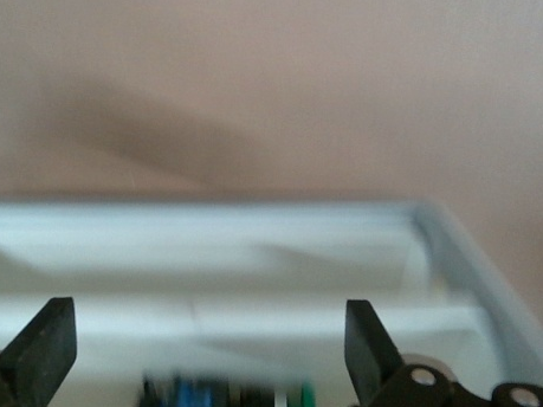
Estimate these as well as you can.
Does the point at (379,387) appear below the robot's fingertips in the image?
yes
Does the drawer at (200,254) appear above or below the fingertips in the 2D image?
above
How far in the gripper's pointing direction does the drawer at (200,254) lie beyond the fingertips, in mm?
90
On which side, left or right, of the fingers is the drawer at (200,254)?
left
